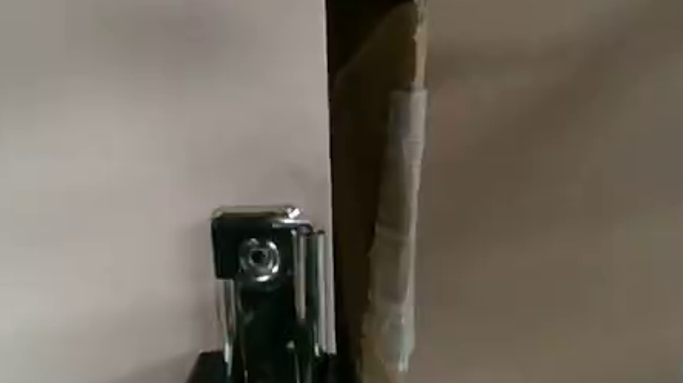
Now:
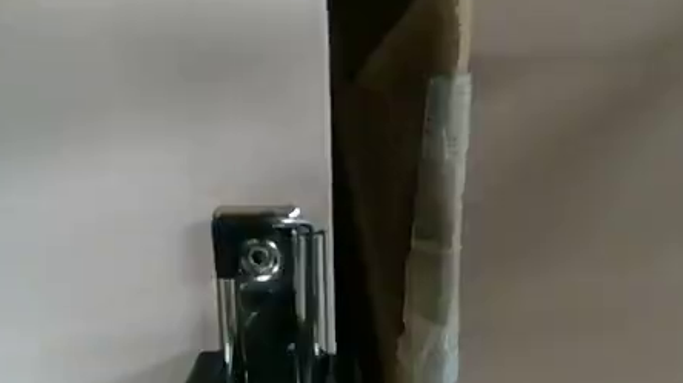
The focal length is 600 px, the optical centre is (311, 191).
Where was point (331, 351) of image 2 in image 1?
on the gripper
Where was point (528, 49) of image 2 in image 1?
[485, 40]
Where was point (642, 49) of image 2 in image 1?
[591, 40]
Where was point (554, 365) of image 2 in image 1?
[511, 333]
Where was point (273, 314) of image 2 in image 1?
moved
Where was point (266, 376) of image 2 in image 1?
moved
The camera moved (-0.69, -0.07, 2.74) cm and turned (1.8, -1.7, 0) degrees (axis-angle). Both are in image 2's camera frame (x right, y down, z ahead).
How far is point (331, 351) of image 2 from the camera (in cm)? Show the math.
Match in image 1: it moves with the camera, so can't triangulate
Estimated depth ≈ 15.0 cm
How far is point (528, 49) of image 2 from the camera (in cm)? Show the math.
Match in image 1: (485, 40)
Lens distortion: small
Without the rotation = (485, 40) rotated by (-1.8, 1.7, 0) degrees = (503, 59)
Parallax in x = 503 − 528 = -25 px
Pixels from centre = 503 − 311 = 192 px
Depth = (focal length × move right − pixels from centre × move ahead) ÷ parallax = (600 × (-0.69) − 192 × 2.74) ÷ (-25) = (-414 − 526.08) ÷ (-25) = -940.08 ÷ (-25) = 37.6 cm
